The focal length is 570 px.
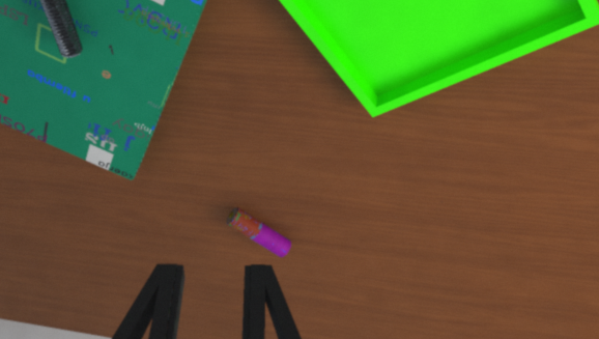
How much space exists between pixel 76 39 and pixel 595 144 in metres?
0.276

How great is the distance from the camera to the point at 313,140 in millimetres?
348

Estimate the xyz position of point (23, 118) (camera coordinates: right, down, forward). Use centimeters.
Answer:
(-17.7, -3.3, 35.9)

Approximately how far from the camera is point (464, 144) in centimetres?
33.0

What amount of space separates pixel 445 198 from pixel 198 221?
182mm

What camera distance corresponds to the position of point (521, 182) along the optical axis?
344mm

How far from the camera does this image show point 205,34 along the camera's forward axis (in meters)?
0.304

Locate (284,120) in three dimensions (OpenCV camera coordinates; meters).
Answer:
(-0.009, -0.029, 0.340)

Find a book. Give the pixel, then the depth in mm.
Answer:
(116, 31), 295 mm

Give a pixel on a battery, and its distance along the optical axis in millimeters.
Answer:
[258, 231], 409 millimeters

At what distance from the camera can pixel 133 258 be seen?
494 mm

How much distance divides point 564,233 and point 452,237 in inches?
2.63

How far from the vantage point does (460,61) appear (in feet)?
0.936

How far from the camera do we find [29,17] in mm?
298

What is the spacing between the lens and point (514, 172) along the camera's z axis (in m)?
0.339
